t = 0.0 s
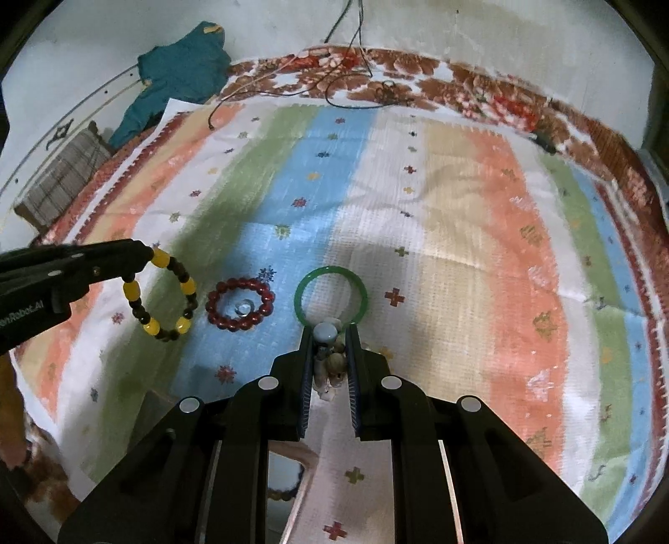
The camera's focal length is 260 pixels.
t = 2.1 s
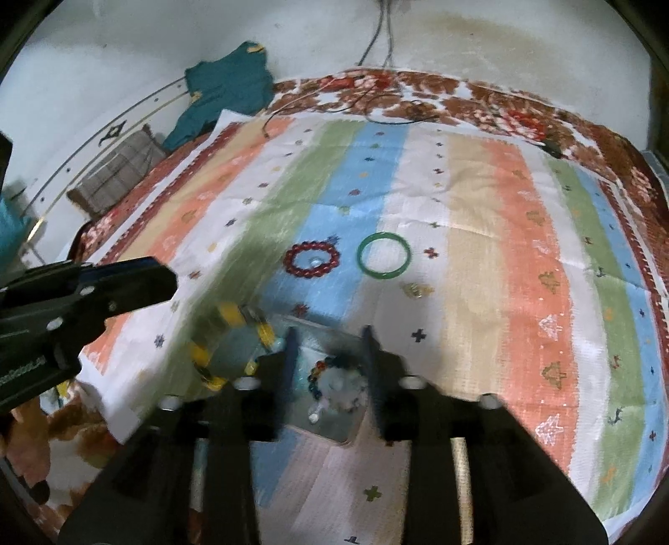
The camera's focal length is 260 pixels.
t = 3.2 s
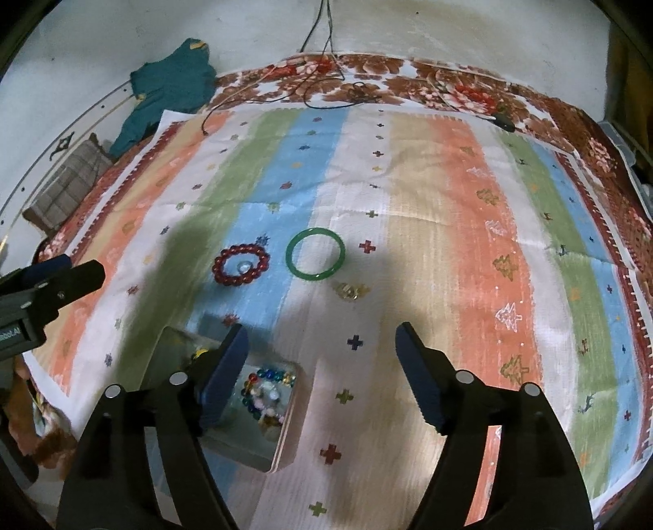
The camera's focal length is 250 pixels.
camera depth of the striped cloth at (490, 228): 30.5 cm
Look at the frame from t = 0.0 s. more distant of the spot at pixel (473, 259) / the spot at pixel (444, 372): the spot at pixel (473, 259)
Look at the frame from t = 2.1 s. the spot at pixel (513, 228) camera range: 33.5 cm
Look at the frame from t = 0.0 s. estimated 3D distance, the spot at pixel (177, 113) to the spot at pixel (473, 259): 85.5 cm
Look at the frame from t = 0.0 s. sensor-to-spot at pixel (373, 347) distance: 22.9 cm
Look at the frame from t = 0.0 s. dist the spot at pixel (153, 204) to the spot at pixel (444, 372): 50.0 cm
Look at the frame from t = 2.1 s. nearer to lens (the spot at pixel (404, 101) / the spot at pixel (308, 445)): the spot at pixel (308, 445)
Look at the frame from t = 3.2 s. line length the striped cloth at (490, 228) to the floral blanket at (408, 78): 62.3 cm
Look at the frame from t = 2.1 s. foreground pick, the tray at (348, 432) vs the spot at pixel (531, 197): the tray at (348, 432)
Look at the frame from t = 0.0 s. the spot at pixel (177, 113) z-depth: 56.7 cm
